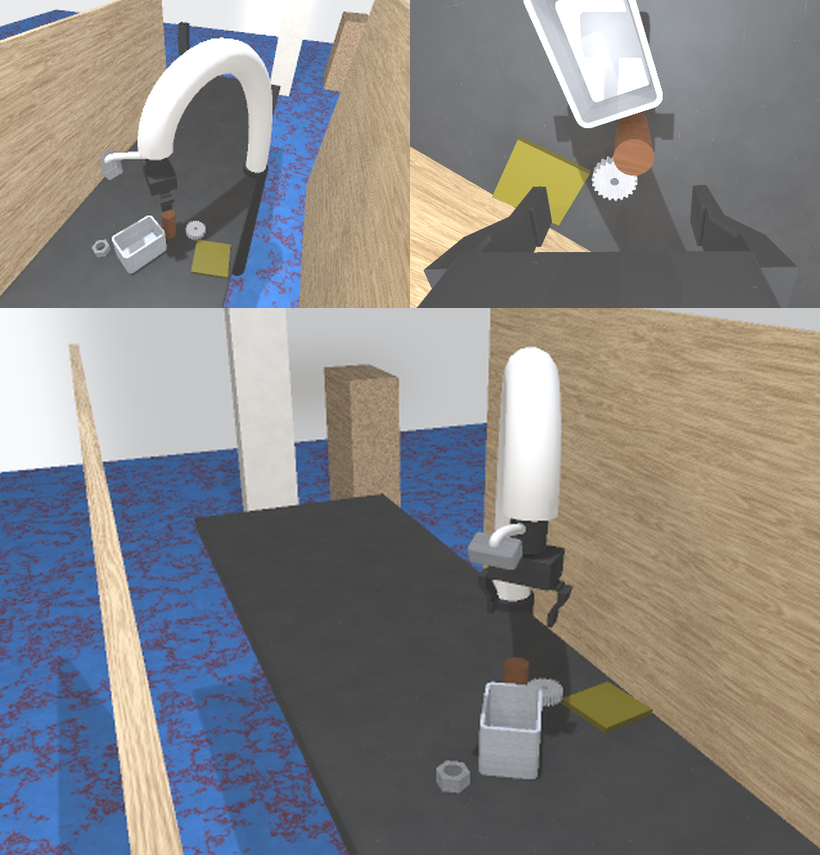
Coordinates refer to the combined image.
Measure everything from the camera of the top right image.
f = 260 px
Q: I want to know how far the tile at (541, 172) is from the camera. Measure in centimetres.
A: About 32.9 cm.
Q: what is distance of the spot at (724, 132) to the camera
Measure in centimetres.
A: It's about 30.4 cm away.
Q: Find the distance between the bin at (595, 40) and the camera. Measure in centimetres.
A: 26.3 cm.
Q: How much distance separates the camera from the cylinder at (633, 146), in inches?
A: 8.7 in from the camera.
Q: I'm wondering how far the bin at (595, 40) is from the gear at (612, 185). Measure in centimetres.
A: About 16.8 cm.
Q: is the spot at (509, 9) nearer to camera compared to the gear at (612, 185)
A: Yes
